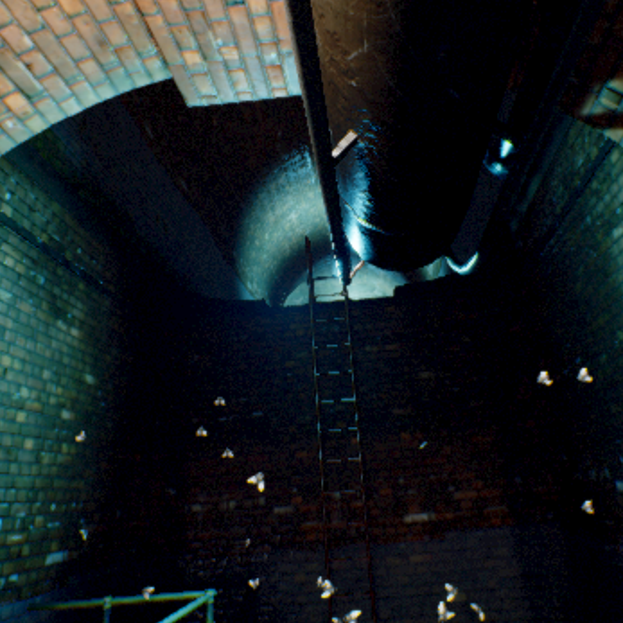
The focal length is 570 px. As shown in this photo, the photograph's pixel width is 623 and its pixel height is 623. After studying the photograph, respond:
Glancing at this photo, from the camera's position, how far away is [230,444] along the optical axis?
693 centimetres

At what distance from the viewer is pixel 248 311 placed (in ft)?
24.0

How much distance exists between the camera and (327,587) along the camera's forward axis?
164cm

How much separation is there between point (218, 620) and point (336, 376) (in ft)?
9.11

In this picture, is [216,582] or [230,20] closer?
[230,20]

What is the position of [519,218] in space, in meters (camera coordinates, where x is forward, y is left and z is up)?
(6.35, -2.37, 1.08)

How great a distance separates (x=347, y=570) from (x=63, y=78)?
5.57 m

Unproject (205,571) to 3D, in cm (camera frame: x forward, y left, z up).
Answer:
(658, 111, -272)

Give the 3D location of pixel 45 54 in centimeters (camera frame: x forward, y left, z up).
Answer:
(250, 119, 116)

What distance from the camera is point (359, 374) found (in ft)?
22.9

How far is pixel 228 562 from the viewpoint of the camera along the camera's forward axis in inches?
259

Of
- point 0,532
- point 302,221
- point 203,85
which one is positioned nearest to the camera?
point 203,85

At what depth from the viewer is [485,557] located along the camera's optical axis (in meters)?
6.30

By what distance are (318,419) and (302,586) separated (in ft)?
5.52

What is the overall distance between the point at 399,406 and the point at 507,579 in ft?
6.57

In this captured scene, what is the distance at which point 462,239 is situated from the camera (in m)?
10.0

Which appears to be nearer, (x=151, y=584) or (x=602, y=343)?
(x=602, y=343)

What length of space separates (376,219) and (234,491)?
5564 mm

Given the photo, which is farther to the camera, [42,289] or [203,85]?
[42,289]

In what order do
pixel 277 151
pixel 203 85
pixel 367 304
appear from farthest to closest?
pixel 277 151 → pixel 367 304 → pixel 203 85

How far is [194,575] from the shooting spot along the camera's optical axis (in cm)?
657

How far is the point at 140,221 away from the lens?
7.32m

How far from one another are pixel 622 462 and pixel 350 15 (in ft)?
15.0
